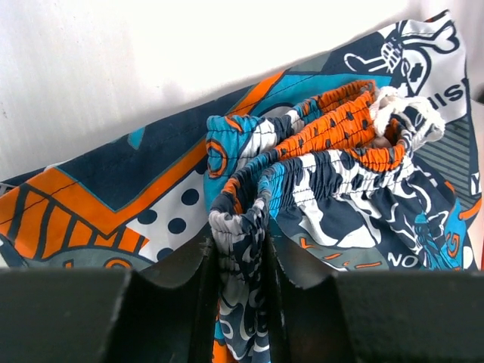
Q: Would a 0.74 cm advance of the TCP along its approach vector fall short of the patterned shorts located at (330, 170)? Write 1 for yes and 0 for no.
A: 1
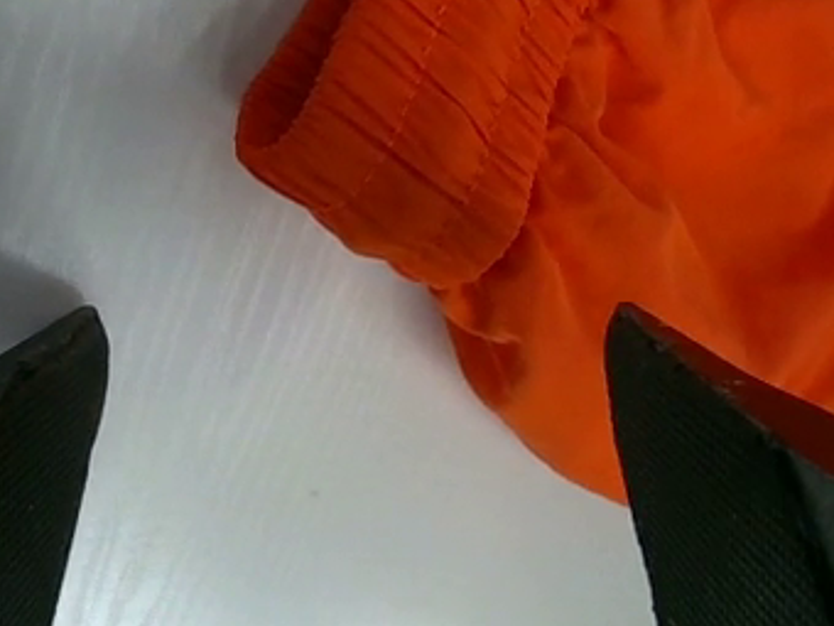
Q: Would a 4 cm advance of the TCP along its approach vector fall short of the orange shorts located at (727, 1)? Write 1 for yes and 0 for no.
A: 1
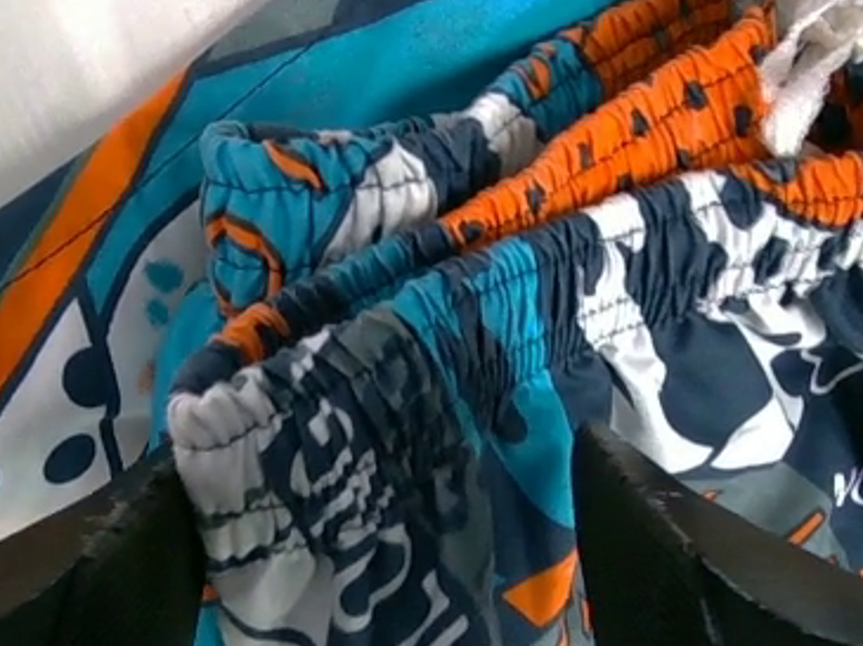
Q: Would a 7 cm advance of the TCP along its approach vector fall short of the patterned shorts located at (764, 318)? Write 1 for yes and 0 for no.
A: 0
